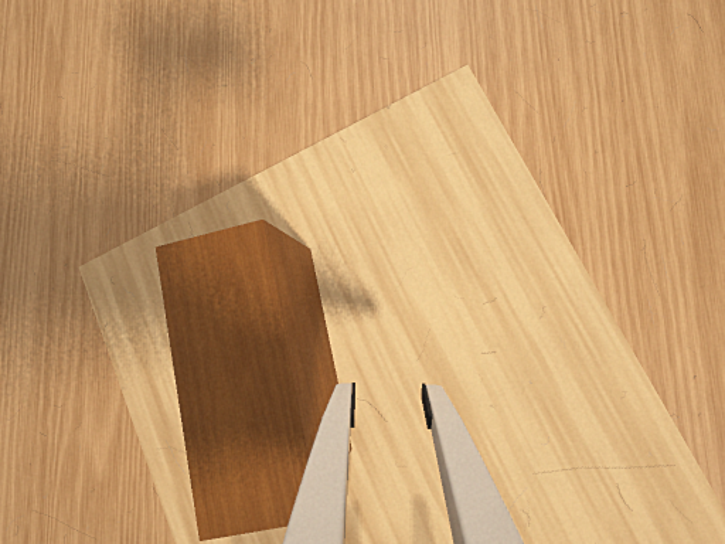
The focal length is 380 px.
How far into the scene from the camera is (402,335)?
195mm

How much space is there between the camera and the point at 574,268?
0.615 feet

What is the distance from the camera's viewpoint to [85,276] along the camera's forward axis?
0.222 m

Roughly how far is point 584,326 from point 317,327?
0.130 m

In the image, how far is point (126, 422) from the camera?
8.28 inches

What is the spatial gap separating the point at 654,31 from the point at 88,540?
407mm

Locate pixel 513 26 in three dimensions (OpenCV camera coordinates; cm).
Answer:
(8.3, -13.5, 20.6)

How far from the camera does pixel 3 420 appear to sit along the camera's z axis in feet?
0.723

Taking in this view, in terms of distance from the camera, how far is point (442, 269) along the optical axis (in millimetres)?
196

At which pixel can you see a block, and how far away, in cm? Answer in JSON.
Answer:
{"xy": [245, 370], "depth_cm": 13.4}

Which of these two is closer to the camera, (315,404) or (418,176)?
(315,404)

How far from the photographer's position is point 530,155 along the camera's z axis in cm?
19.7

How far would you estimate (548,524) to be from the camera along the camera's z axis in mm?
177

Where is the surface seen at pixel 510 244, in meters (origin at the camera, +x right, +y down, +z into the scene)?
(0.076, -0.014, 0.193)

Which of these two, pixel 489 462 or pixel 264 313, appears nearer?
pixel 264 313

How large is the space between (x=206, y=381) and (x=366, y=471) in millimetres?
100

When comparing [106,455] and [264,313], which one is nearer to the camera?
[264,313]

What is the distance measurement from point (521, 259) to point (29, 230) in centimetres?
29.0
